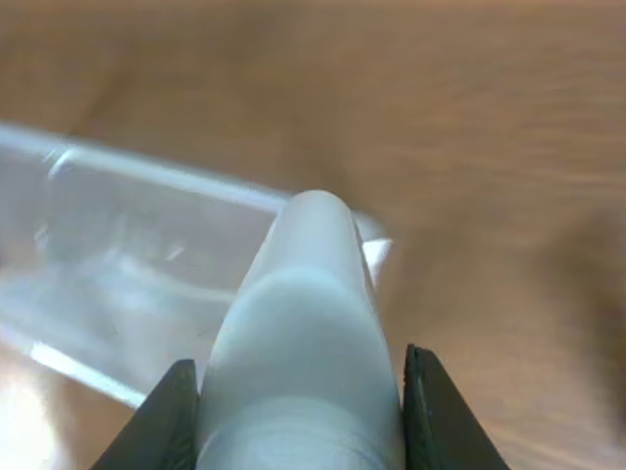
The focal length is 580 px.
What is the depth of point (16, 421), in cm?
51.2
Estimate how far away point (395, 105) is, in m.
0.367
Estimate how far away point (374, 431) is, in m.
0.079
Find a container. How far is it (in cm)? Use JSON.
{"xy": [111, 235], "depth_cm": 47.0}
